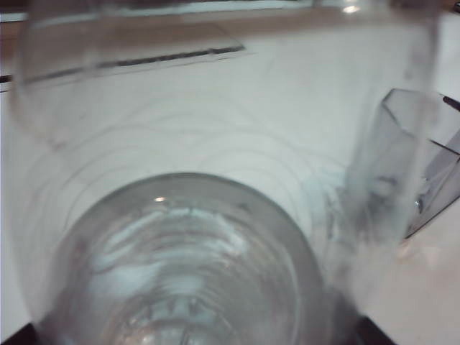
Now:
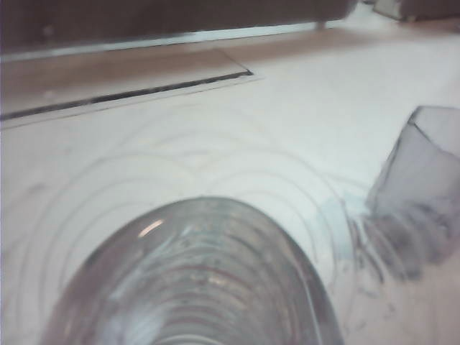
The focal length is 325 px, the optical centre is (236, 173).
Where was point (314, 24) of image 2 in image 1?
[309, 1]
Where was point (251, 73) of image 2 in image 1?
[243, 47]
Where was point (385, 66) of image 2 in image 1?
[377, 46]
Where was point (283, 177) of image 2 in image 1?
[269, 151]
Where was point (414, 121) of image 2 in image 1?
[386, 103]
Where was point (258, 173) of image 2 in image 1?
[245, 147]
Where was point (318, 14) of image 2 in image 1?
out of view
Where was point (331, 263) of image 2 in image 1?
[307, 230]
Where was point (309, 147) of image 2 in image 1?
[295, 124]
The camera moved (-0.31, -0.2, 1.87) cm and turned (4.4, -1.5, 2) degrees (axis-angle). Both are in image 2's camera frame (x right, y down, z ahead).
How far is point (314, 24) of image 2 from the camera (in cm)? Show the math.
In image 1: (309, 1)
Lens distortion: small
With the camera's turn undone = (309, 1) rotated by (-4.4, 1.5, -2) degrees = (310, 28)
Parallax in x = 310 - 314 = -4 px, too small to triangulate
Depth by eye ~ 72.5 cm
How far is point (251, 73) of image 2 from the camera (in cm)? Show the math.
In image 1: (243, 47)
Lens distortion: small
With the camera's turn undone = (243, 47) rotated by (-4.4, 1.5, -2) degrees = (247, 75)
Parallax in x = 247 - 251 = -4 px, too small to triangulate
Depth by eye ~ 49.7 cm
